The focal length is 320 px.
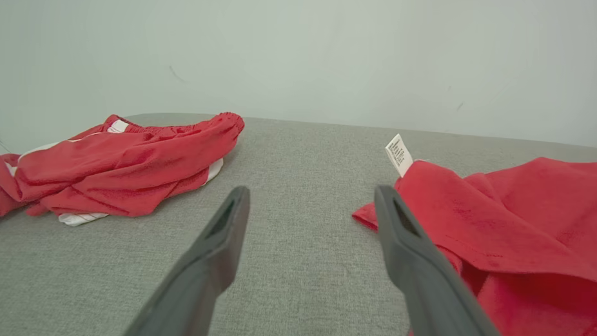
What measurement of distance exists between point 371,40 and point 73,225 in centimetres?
50.2

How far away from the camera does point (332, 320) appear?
0.193 m

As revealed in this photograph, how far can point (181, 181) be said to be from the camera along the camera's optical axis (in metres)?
0.271

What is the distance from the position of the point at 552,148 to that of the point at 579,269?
1.137 ft

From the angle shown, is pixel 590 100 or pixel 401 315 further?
pixel 590 100

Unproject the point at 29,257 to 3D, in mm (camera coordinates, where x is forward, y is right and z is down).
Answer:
(228, -198, 66)

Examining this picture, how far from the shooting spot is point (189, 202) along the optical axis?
0.899 ft

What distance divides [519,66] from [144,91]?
703 millimetres

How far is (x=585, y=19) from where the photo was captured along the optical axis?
502 mm

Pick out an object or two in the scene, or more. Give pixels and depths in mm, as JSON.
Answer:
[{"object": "garment", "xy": [572, 232], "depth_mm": 232}]

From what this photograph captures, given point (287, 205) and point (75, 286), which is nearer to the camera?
point (75, 286)

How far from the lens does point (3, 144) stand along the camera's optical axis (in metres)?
0.689

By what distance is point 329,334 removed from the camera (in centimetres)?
18.7

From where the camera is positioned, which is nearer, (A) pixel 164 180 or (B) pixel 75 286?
(B) pixel 75 286

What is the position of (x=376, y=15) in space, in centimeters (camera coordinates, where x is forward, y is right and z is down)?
(52.4, 13.0, -25.8)

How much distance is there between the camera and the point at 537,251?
0.629 feet

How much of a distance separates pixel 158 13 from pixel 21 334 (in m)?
0.522

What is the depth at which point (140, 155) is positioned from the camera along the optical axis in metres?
0.245
